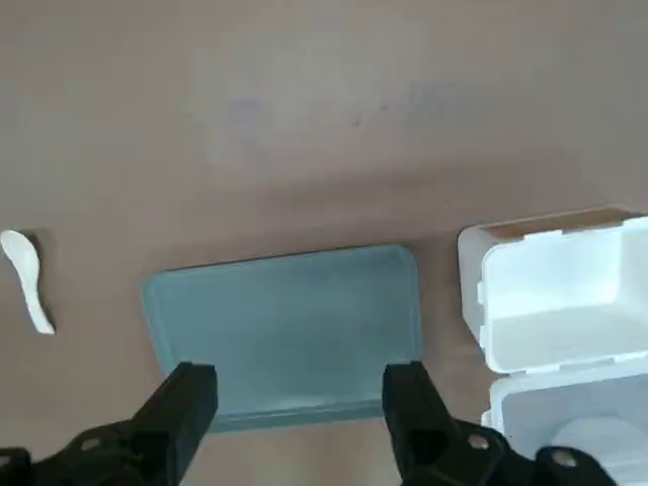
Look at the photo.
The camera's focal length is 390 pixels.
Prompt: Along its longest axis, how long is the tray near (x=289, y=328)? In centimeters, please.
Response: 35.8 cm

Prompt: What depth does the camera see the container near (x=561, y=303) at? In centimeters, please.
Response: 50.7 cm

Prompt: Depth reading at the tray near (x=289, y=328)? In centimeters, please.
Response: 51.9 cm

